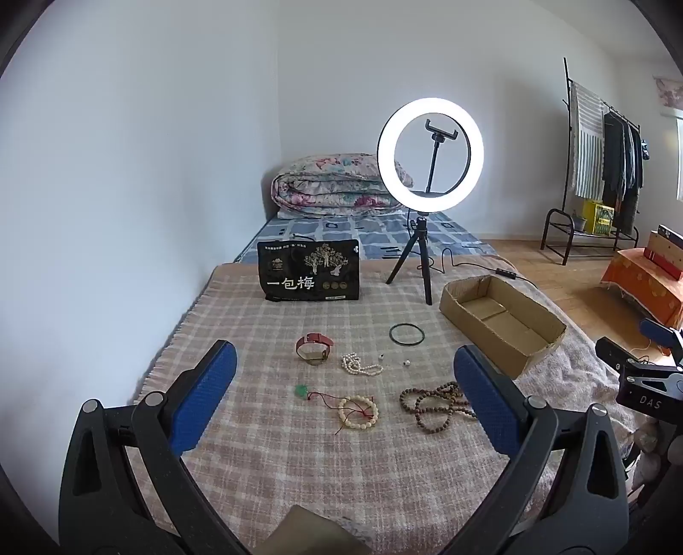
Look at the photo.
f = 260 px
Please determine how far apart the surface at 538,437 and the surface at 426,177 are.
A) 1.04 m
B) 1.96 m
-> B
Estimate the camera's range to the surface at 538,437.
A) 0.02 m
B) 0.05 m
-> B
Tell me the distance from the viewpoint to the surface at 315,480.
A) 0.25 m
B) 0.10 m
C) 0.38 m
D) 0.16 m
-> A
Say whether the surface at 344,167 sits closer to the lens than the surface at 426,177 does.
A) No
B) Yes
-> B
The surface at 351,208 and the surface at 442,425: which is further from the camera?
A) the surface at 442,425
B) the surface at 351,208
-> B
Need depth of the surface at 541,277 from the camera.
A) 2.14 m
B) 1.35 m
C) 3.38 m
D) 5.33 m
-> B
